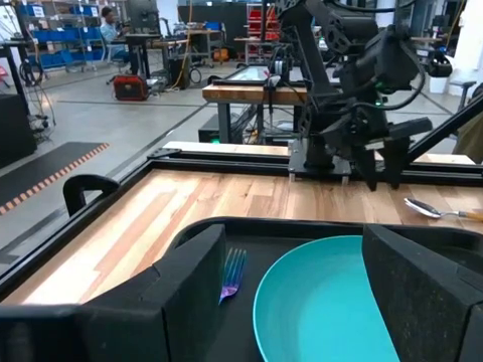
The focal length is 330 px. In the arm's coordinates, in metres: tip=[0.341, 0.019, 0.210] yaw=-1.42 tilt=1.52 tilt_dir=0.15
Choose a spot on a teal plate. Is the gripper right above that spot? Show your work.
Teal plate: pixel (319, 325)
Going straight down, the gripper lands: below the picture
Error right in the picture ≈ 0.041 m
Error up in the picture ≈ 0.164 m
Picture right, in the arm's axes = (cos(yaw), sin(yaw)) = (cos(-1.42), sin(-1.42)) = (0.150, -0.989)
Picture up, in the arm's axes = (-sin(yaw), cos(yaw)) = (0.989, 0.150)
Move = error right × picture right + error up × picture up = 0.041 × (0.150, -0.989) + 0.164 × (0.989, 0.150) = (0.168, -0.016) m
New position = tip + move = (0.341, 0.019) + (0.168, -0.016) = (0.509, 0.003) m
Distance to move = √(0.168² + (-0.016)²) = 0.169 m
Lined up (within 0.02 m)? 0.169 ≥ 0.02, so no
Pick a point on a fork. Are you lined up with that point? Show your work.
Fork: pixel (236, 257)
Going straight down, the gripper lands: below the picture
Error right in the picture ≈ -0.055 m
Error up in the picture ≈ 0.270 m
Picture right, in the arm's axes = (cos(yaw), sin(yaw)) = (cos(-1.42), sin(-1.42)) = (0.150, -0.989)
Picture up, in the arm's axes = (-sin(yaw), cos(yaw)) = (0.989, 0.150)
Move = error right × picture right + error up × picture up = -0.055 × (0.150, -0.989) + 0.270 × (0.989, 0.150) = (0.259, 0.095) m
New position = tip + move = (0.341, 0.019) + (0.259, 0.095) = (0.600, 0.114) m
Distance to move = √(0.259² + 0.095²) = 0.276 m
Lined up (within 0.02 m)? 0.276 ≥ 0.02, so no
